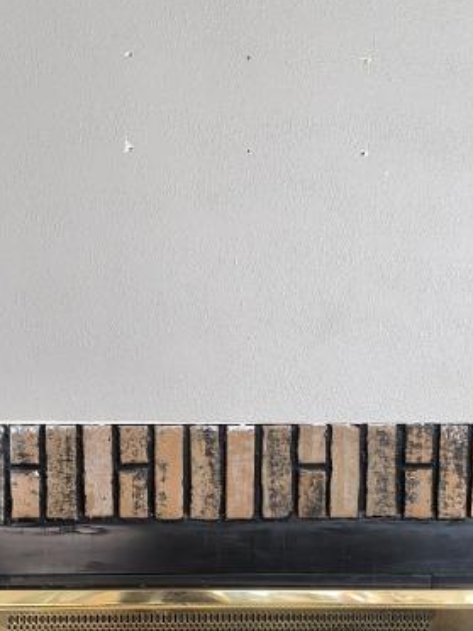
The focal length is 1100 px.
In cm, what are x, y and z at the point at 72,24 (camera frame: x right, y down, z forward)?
(-31, -55, 216)

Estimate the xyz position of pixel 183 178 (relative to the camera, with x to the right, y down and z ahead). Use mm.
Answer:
(-102, -261, 2165)

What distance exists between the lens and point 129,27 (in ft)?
7.09

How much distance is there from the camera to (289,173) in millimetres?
2183

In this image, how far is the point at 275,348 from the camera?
2.19 metres

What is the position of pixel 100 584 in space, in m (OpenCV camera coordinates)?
(-0.27, 0.54, 2.17)

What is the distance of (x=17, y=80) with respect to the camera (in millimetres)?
2152

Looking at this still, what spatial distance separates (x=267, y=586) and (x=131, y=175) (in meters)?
0.85

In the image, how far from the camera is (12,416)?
7.09 feet

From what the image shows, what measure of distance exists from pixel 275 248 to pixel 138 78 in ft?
1.36

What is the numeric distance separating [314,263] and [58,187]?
1.70 ft

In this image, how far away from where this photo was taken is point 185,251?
2169 mm

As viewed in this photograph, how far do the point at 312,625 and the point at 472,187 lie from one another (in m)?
0.92

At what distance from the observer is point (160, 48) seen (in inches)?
85.2

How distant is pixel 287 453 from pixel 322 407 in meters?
0.12

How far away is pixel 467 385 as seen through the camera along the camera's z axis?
2.21 m

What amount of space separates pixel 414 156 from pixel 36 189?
0.74 metres

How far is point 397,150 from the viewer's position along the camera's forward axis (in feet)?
7.22
